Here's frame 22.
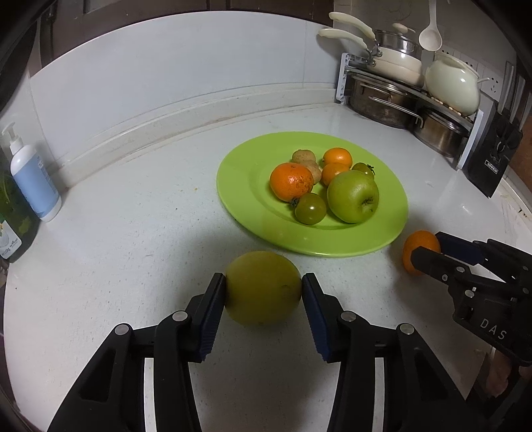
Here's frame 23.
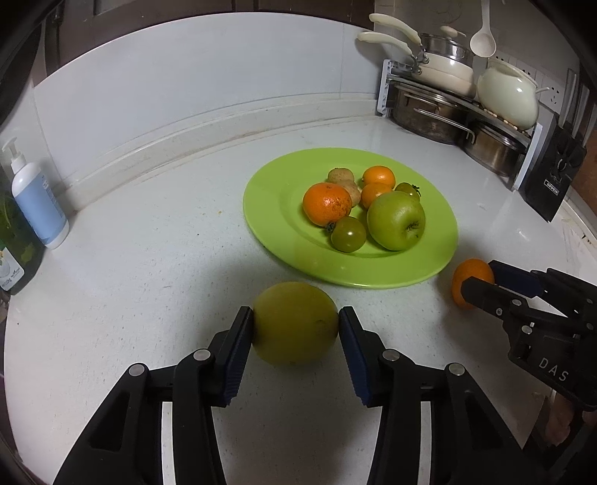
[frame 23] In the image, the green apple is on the right.
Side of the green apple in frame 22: right.
